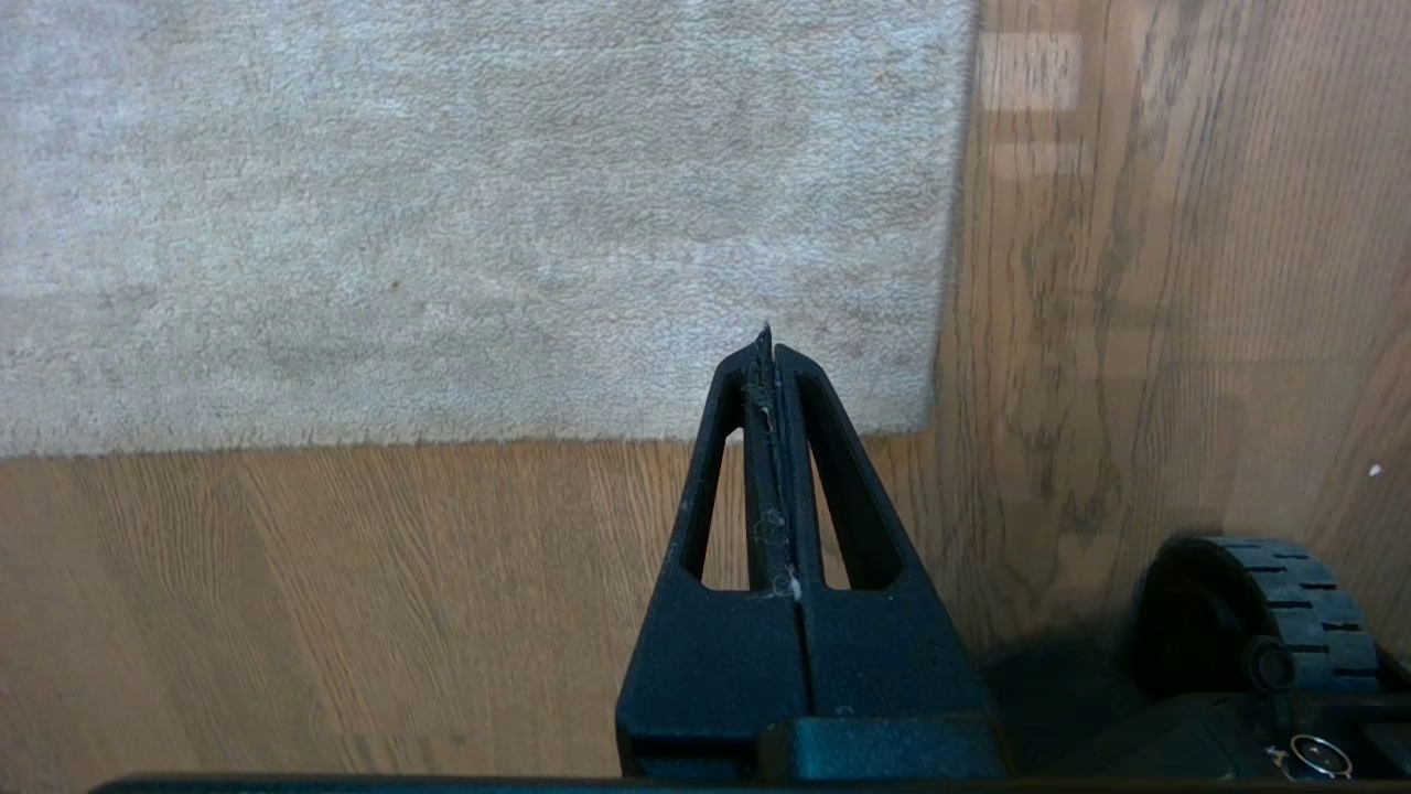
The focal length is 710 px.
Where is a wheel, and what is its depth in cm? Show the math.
Location: (1237, 591)
Opposite edges: (1135, 618), (1360, 612)
Apparent size = √((1360 − 1135)² + (618 − 612)²) = 225 px
Physical size ≈ 14.2 cm
Depth = focal length × physical size ÷ apparent size = 710 × 14.2 ÷ 225 = 44.8 cm
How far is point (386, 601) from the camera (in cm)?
56.4
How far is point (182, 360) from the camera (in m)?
0.48
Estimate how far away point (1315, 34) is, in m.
0.39
